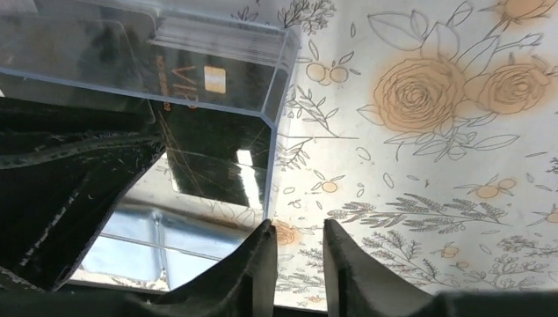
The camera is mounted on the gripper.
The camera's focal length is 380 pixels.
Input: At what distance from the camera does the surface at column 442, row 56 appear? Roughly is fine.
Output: 16 centimetres.
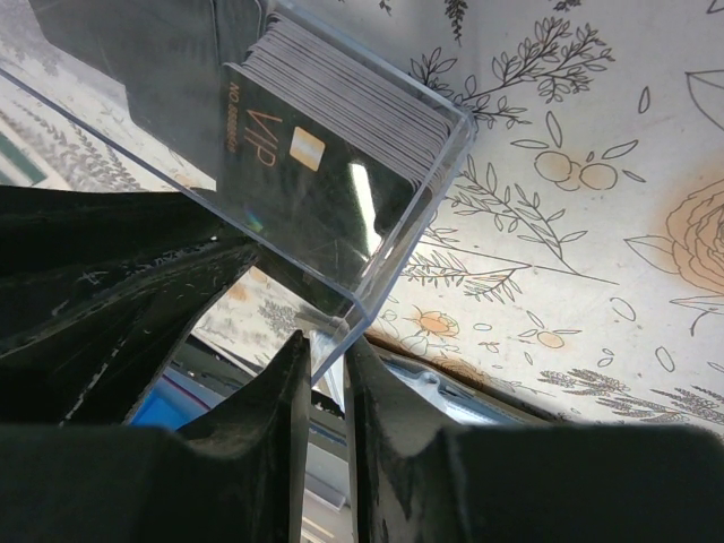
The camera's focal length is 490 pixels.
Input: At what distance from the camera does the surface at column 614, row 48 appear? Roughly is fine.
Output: 10 centimetres.
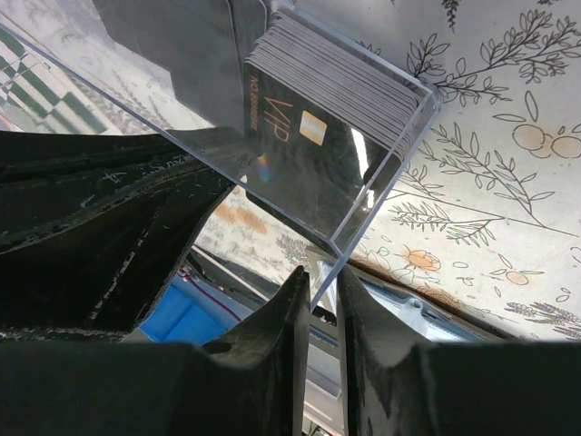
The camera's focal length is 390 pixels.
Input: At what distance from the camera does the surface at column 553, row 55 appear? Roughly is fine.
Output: 9 centimetres.
